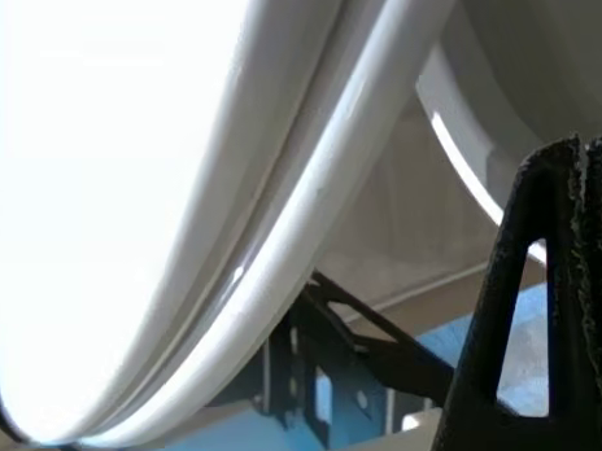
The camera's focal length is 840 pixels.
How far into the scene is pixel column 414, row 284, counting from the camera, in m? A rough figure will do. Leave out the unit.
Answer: 1.08
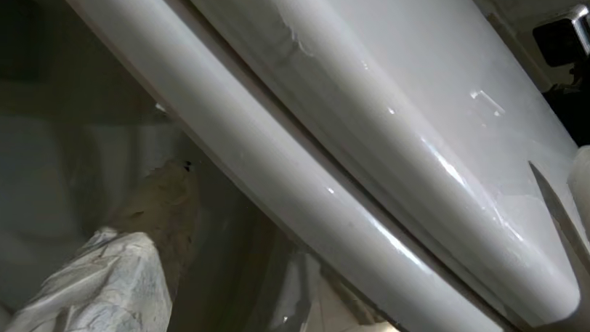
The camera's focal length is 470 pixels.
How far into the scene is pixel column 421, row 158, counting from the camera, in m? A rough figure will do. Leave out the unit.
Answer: 0.07
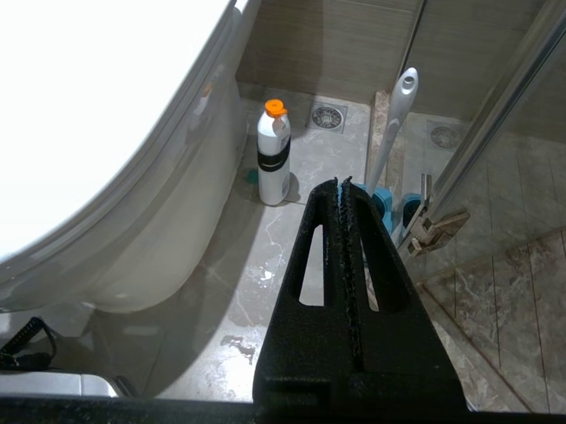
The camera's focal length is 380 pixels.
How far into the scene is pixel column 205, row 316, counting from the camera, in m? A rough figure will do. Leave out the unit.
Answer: 0.68
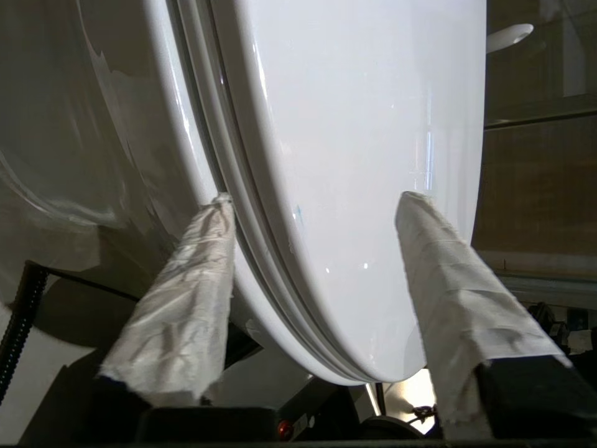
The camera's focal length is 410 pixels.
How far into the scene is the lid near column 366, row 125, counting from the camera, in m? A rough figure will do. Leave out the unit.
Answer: 0.23
